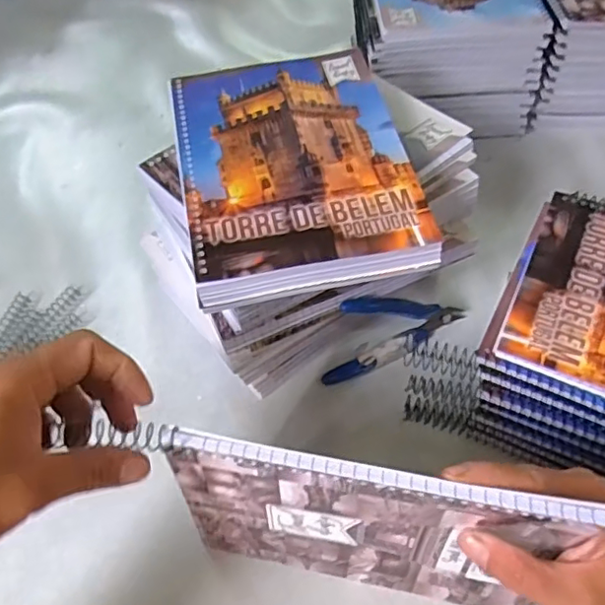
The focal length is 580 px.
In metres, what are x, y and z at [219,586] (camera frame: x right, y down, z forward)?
(-0.052, 0.177, 0.364)

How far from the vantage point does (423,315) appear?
438 mm

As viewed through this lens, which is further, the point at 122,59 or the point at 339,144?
the point at 122,59

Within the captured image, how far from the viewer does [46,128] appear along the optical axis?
0.62 metres

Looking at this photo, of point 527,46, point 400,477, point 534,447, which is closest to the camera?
point 400,477

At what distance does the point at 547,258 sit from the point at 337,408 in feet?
0.59

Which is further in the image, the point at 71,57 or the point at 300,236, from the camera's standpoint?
the point at 71,57

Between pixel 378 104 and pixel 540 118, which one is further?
pixel 540 118

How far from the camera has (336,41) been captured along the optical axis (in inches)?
26.72

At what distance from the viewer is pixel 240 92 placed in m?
0.42

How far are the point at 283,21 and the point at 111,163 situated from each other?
290 millimetres

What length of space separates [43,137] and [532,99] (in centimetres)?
49.6

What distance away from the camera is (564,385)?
34.2 cm

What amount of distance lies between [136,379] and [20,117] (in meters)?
0.49

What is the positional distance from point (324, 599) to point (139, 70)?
58.6 centimetres

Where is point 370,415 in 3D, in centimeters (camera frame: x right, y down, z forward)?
(5.0, 8.2, 42.6)

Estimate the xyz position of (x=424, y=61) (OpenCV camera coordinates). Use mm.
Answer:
(110, -217, 525)

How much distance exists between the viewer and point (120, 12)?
741 mm

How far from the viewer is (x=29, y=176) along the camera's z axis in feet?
1.90

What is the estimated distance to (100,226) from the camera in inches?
21.24

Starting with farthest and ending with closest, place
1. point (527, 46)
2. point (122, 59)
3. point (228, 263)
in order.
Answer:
point (122, 59) > point (527, 46) > point (228, 263)

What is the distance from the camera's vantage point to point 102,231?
537 millimetres

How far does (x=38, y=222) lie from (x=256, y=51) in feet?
1.07
